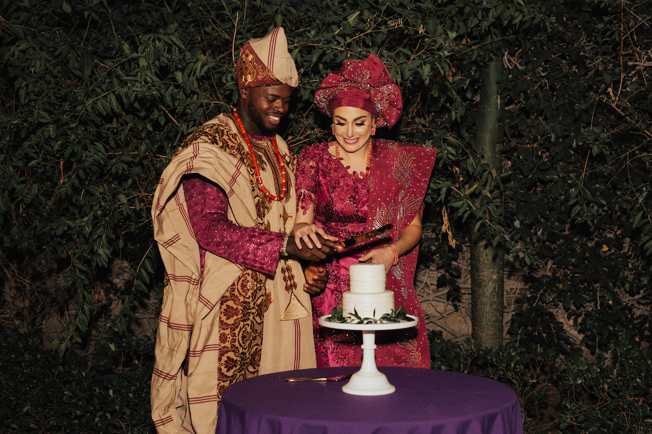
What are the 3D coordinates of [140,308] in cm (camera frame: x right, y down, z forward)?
(-135, 67, 432)

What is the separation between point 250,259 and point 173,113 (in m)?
1.46

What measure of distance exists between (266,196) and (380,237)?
57 cm

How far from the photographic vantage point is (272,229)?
2754mm

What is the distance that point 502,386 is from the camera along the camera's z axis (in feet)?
6.86

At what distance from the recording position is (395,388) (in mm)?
2066

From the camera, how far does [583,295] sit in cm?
363

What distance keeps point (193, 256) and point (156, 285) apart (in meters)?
1.65

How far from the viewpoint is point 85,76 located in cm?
323

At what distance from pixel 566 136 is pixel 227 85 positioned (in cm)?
206

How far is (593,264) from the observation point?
11.9ft

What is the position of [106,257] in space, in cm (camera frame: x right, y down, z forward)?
(-112, 21, 304)

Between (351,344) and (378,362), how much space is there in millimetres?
153

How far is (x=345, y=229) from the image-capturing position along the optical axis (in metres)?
2.79

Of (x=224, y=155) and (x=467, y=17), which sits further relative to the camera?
(x=467, y=17)

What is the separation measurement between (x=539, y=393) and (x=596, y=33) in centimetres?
217

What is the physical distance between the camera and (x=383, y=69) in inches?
108

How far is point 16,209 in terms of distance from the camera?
3.71m

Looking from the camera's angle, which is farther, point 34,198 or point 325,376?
point 34,198

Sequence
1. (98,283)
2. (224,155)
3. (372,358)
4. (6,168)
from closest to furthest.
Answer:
1. (372,358)
2. (224,155)
3. (6,168)
4. (98,283)

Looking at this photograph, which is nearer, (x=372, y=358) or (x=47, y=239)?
(x=372, y=358)

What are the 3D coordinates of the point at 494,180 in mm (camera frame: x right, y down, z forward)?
(916, -199, 3219)

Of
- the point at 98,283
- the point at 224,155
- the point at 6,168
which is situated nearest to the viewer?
the point at 224,155
